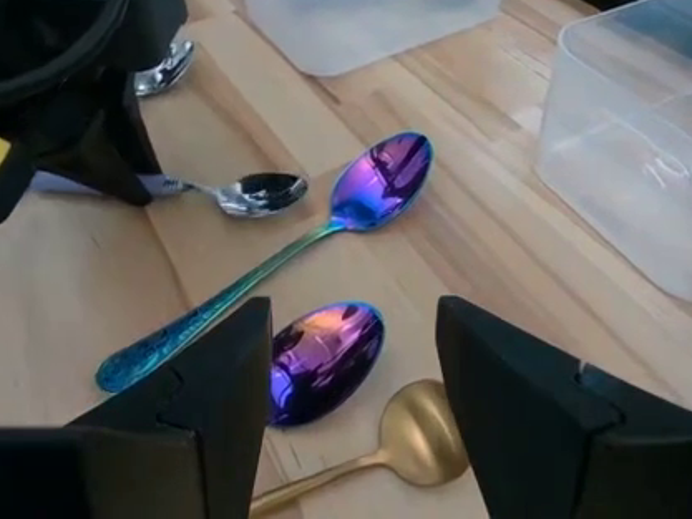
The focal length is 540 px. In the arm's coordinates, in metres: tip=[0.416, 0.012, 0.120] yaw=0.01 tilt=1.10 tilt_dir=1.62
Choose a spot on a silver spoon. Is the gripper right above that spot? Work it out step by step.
Silver spoon: pixel (258, 193)
Spot straight below the gripper: (359, 497)
Gap right in the image ≈ -0.048 m
Gap up in the image ≈ 0.153 m
Image right, in the arm's axes = (cos(yaw), sin(yaw)) = (cos(0.01), sin(0.01)) = (1.000, 0.010)
Image up, in the arm's axes = (-sin(yaw), cos(yaw)) = (-0.010, 1.000)
Move = gap right × image right + gap up × image up = -0.048 × (1.000, 0.010) + 0.153 × (-0.010, 1.000) = (-0.050, 0.153) m
New position = tip + move = (0.416, 0.012) + (-0.050, 0.153) = (0.366, 0.165) m
Length of the move = √((-0.050)² + 0.153²) = 0.161 m
Lined up (within 0.02 m)? 0.161 ≥ 0.02, so no
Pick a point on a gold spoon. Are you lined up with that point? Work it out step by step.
Gold spoon: pixel (423, 430)
Spot straight below the gripper: (359, 497)
Gap right in the image ≈ 0.025 m
Gap up in the image ≈ 0.019 m
Image right, in the arm's axes = (cos(yaw), sin(yaw)) = (cos(0.01), sin(0.01)) = (1.000, 0.010)
Image up, in the arm's axes = (-sin(yaw), cos(yaw)) = (-0.010, 1.000)
Move = gap right × image right + gap up × image up = 0.025 × (1.000, 0.010) + 0.019 × (-0.010, 1.000) = (0.025, 0.019) m
New position = tip + move = (0.416, 0.012) + (0.025, 0.019) = (0.441, 0.031) m
Length of the move = √(0.025² + 0.019²) = 0.031 m
Lined up (within 0.02 m)? 0.031 ≥ 0.02, so no
